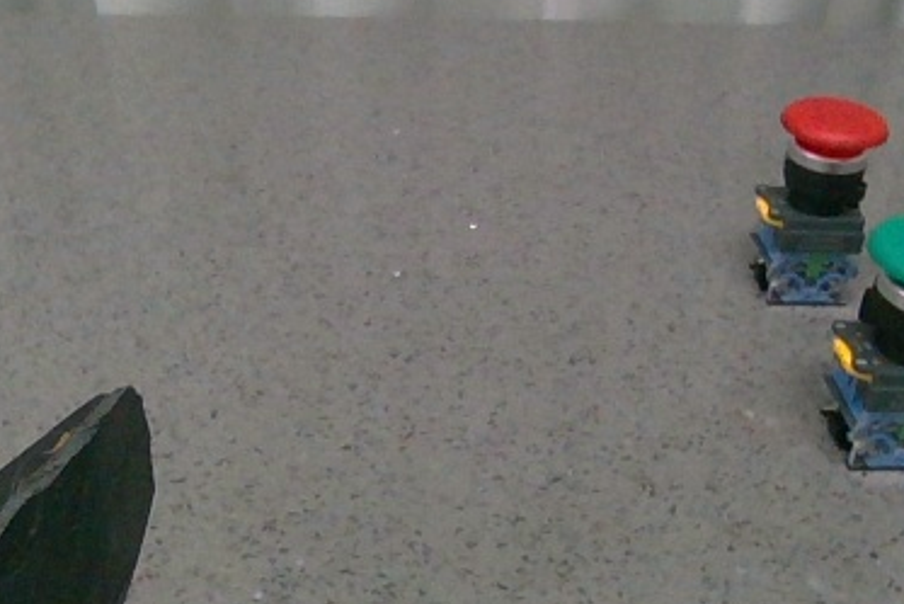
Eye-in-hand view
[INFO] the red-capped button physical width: 0.036 m
